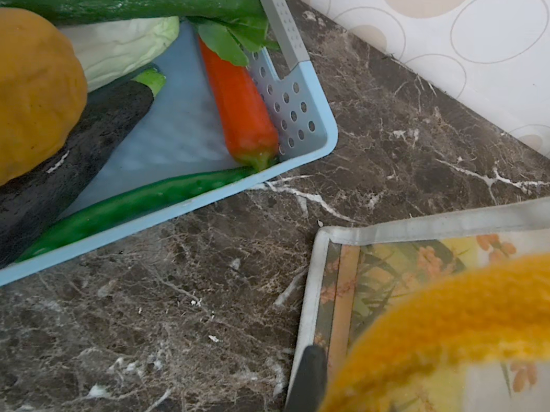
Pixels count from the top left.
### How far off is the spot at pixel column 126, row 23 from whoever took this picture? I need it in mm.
The spot at pixel column 126, row 23 sits about 235 millimeters away.

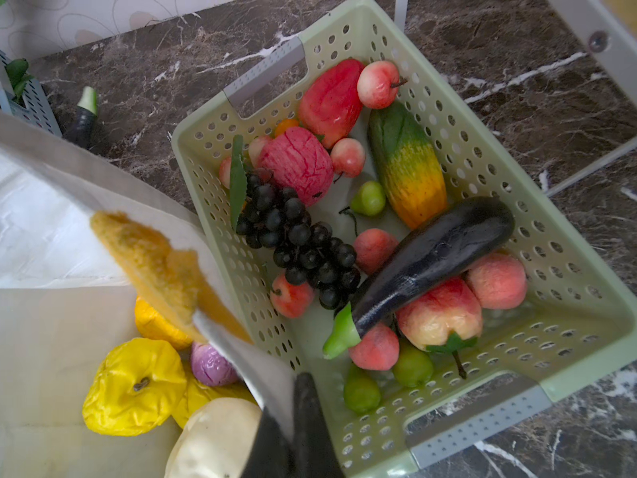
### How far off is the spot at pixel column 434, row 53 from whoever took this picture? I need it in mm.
The spot at pixel column 434, row 53 sits about 304 millimeters away.

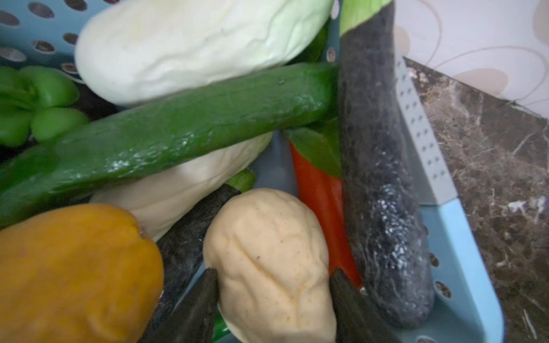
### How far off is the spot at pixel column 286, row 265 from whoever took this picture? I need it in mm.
The spot at pixel column 286, row 265 sits about 76 millimeters away.

